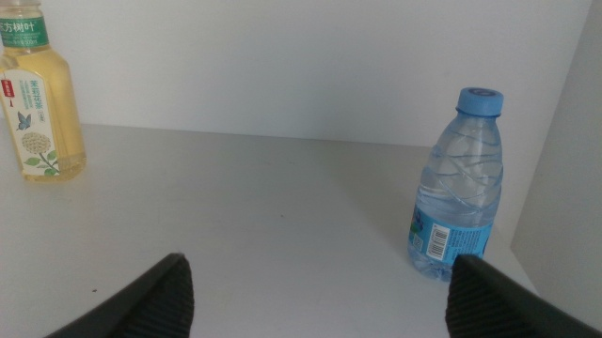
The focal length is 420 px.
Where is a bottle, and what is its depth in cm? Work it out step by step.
Pixel: (458, 192)
Endpoints: (437, 279), (485, 89)
Span in pixels = sqrt((485 - 437)**2 + (279 - 89)**2) = 196 px
Actual span ~ 16.4 cm
Distance = focal length * actual span / span in pixels = 420 * 16.4 / 196 = 35.1 cm
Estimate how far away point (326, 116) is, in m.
0.63
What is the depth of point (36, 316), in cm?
31.4
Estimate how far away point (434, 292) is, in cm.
36.6
